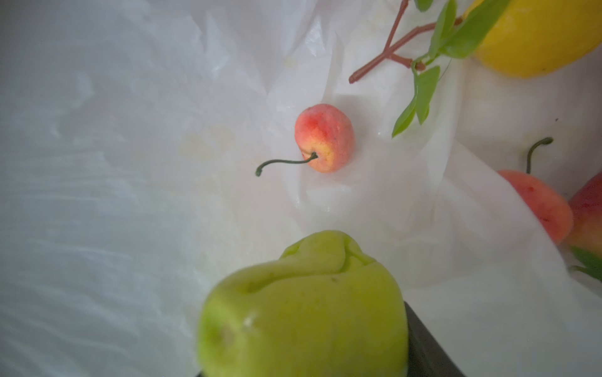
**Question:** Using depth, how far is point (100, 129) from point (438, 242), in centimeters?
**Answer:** 32.8cm

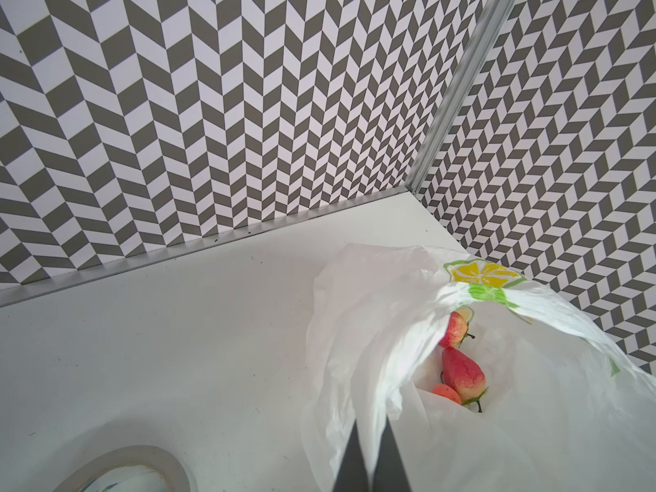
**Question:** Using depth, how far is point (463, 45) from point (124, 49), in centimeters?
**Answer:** 51.2cm

